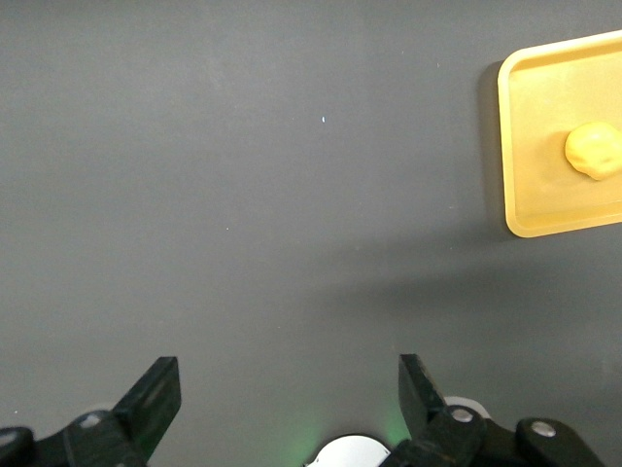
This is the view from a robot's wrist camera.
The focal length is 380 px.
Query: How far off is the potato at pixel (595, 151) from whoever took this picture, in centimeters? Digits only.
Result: 50.8
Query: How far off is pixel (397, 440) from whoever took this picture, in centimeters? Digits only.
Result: 66.9
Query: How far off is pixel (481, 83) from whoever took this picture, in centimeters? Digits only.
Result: 53.5
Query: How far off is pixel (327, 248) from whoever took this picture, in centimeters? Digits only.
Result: 59.1
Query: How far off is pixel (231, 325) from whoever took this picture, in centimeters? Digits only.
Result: 62.0
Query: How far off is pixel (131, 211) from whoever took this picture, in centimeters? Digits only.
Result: 57.5
